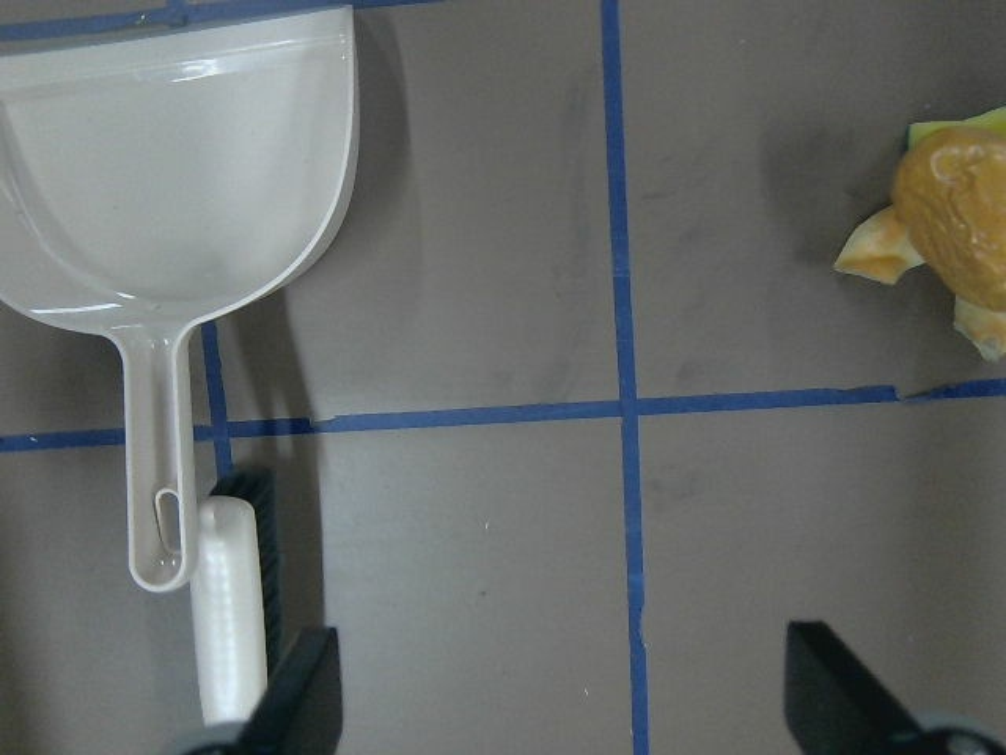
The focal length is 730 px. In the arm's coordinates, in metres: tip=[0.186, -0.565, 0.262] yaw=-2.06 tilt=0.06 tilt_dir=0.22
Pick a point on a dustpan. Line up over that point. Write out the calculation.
Dustpan: at (175, 175)
Where the gripper would land: (549, 451)
Error right in the image: about -0.211 m
Error up in the image: about 0.165 m
Image right, in the arm's axes = (cos(yaw), sin(yaw)) = (cos(-2.06), sin(-2.06)) = (-0.470, -0.883)
Image up, in the arm's axes = (-sin(yaw), cos(yaw)) = (0.883, -0.470)
Move = error right * image right + error up * image up = -0.211 * (-0.470, -0.883) + 0.165 * (0.883, -0.470) = (0.245, 0.109) m
Target = tip + move = (0.186, -0.565) + (0.245, 0.109) = (0.431, -0.456) m
Length of the move = sqrt(0.245^2 + 0.109^2) = 0.268 m
Lined up already (within 0.02 m)? 0.268 >= 0.02, so no
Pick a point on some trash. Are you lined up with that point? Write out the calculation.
Trash: at (951, 220)
Where the gripper would land: (549, 451)
Error right in the image: about 0.188 m
Error up in the image: about 0.117 m
Image right, in the arm's axes = (cos(yaw), sin(yaw)) = (cos(-2.06), sin(-2.06)) = (-0.470, -0.883)
Image up, in the arm's axes = (-sin(yaw), cos(yaw)) = (0.883, -0.470)
Move = error right * image right + error up * image up = 0.188 * (-0.470, -0.883) + 0.117 * (0.883, -0.470) = (0.015, -0.221) m
Target = tip + move = (0.186, -0.565) + (0.015, -0.221) = (0.201, -0.786) m
Length of the move = sqrt(0.015^2 + (-0.221)^2) = 0.222 m
Lined up (within 0.02 m)? 0.222 >= 0.02, so no
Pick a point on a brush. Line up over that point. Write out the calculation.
Brush: at (238, 615)
Where the gripper would land: (549, 451)
Error right in the image: about -0.166 m
Error up in the image: about -0.076 m
Image right, in the arm's axes = (cos(yaw), sin(yaw)) = (cos(-2.06), sin(-2.06)) = (-0.470, -0.883)
Image up, in the arm's axes = (-sin(yaw), cos(yaw)) = (0.883, -0.470)
Move = error right * image right + error up * image up = -0.166 * (-0.470, -0.883) + (-0.076) * (0.883, -0.470) = (0.011, 0.182) m
Target = tip + move = (0.186, -0.565) + (0.011, 0.182) = (0.197, -0.383) m
Length of the move = sqrt(0.011^2 + 0.182^2) = 0.182 m
Lined up already (within 0.02 m)? 0.182 >= 0.02, so no
